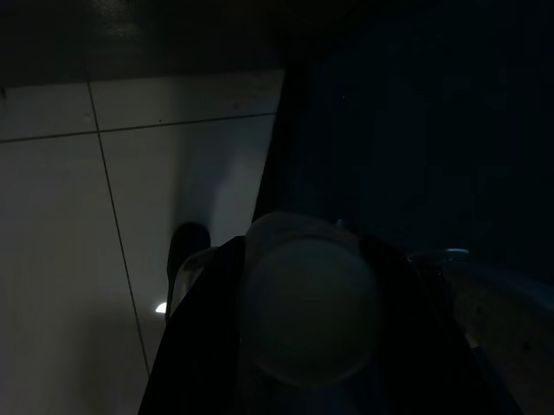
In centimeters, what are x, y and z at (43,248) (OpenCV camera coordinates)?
(-38.3, 6.6, 56.2)

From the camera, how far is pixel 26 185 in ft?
1.769

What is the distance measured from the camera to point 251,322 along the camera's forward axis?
0.294ft

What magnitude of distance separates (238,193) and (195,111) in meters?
0.156

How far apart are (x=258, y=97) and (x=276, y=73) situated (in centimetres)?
5.3

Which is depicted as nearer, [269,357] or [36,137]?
[269,357]

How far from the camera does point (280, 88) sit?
62.2cm

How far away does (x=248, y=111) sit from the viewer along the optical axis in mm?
609

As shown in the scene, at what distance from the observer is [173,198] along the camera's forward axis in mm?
587

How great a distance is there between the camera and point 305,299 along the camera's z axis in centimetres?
8.9

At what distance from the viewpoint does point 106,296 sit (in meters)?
0.596

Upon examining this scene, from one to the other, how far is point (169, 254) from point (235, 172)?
0.608 feet

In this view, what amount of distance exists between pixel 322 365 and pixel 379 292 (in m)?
0.024

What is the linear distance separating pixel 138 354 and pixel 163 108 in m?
0.439

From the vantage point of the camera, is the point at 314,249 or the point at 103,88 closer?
the point at 314,249

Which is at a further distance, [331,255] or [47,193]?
[47,193]

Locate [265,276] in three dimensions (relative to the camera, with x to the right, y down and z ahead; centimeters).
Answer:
(-0.3, 1.8, 9.2)

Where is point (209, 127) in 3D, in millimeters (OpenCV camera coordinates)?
(-114, -136, 586)

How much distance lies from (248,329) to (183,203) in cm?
52.9

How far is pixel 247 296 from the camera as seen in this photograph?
3.59 inches

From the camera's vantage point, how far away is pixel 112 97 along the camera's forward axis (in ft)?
1.766
